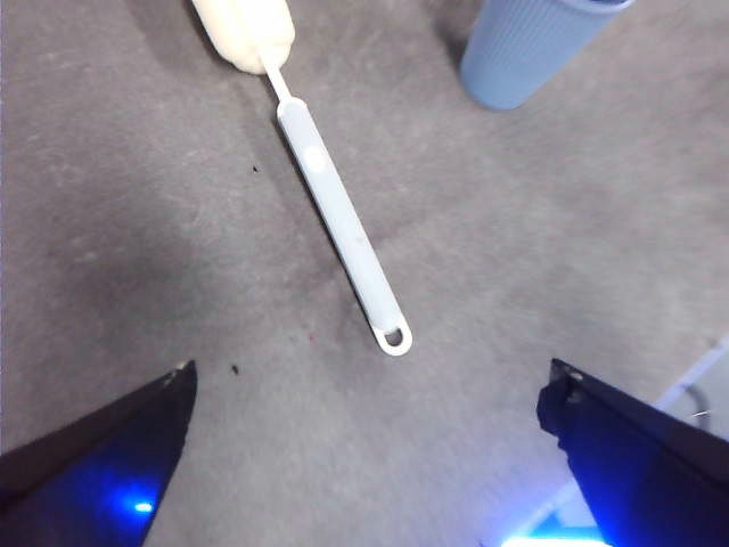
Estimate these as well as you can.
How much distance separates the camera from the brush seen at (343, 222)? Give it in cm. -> 30.1 centimetres
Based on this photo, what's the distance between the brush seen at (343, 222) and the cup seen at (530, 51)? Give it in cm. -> 15.9 centimetres
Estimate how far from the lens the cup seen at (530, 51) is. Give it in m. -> 0.322 metres
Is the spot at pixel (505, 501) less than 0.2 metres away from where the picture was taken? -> nope
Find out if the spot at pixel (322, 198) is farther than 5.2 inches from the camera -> yep
